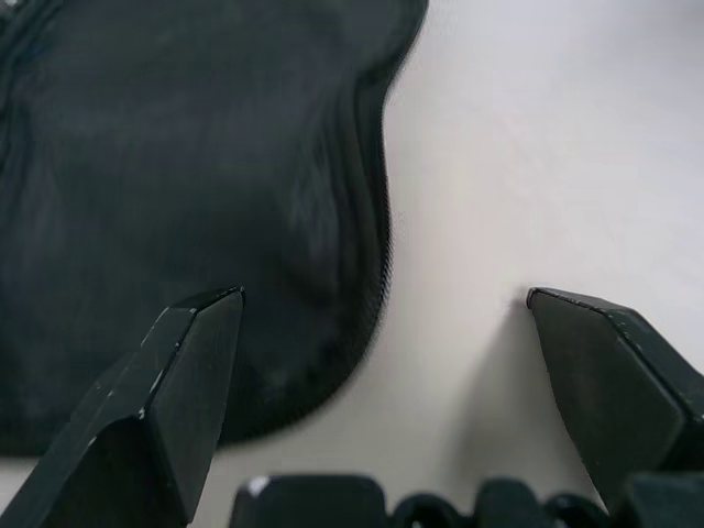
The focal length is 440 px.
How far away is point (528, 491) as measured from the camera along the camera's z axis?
0.193ft

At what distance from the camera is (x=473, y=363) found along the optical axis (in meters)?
0.100

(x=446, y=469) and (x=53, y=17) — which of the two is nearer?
(x=446, y=469)

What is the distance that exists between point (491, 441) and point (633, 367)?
37mm

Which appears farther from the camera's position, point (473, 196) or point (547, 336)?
point (473, 196)

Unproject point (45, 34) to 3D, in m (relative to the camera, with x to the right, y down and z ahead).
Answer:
(-0.132, -0.101, 0.185)

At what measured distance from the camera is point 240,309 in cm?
9.3

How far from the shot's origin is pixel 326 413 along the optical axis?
97mm

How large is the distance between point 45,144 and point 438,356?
14.7 centimetres

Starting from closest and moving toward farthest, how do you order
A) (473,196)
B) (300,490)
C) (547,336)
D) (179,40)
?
(300,490)
(547,336)
(473,196)
(179,40)

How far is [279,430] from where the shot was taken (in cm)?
9.6

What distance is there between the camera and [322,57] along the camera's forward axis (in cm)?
14.4

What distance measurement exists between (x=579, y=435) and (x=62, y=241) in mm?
140

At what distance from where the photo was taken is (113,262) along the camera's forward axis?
119mm

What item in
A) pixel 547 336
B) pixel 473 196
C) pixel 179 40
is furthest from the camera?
pixel 179 40

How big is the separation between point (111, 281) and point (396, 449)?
8.6 cm

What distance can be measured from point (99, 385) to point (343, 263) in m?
0.057

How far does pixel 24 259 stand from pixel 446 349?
0.122 m

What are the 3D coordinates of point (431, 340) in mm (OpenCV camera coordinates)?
(19, 17, 102)

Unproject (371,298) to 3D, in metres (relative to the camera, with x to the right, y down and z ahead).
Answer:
(0.005, 0.008, 0.104)

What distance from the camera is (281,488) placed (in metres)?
0.055

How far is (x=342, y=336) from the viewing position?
0.101m

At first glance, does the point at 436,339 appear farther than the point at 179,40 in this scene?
No
